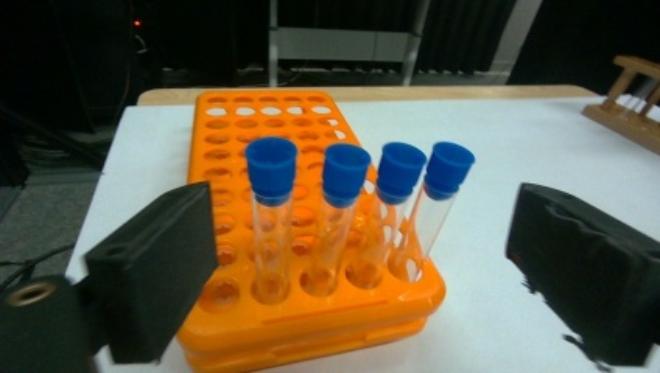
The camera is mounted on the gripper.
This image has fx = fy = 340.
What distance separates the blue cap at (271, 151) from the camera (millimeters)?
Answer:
110
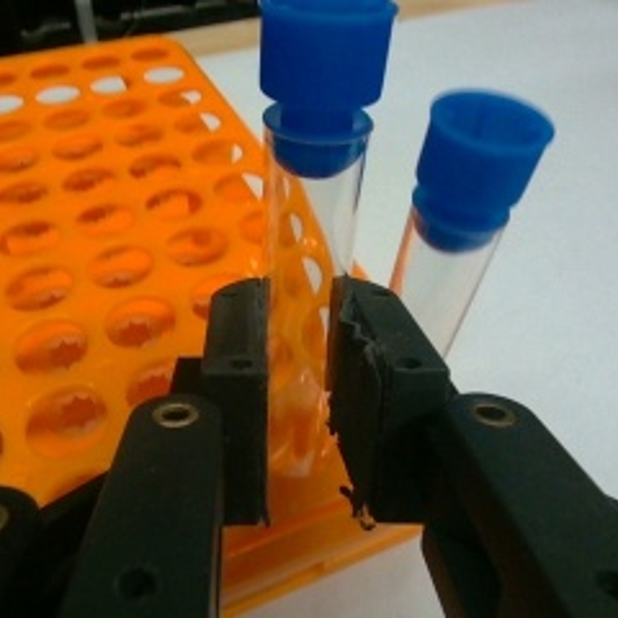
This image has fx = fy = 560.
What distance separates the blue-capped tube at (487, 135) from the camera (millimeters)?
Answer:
77
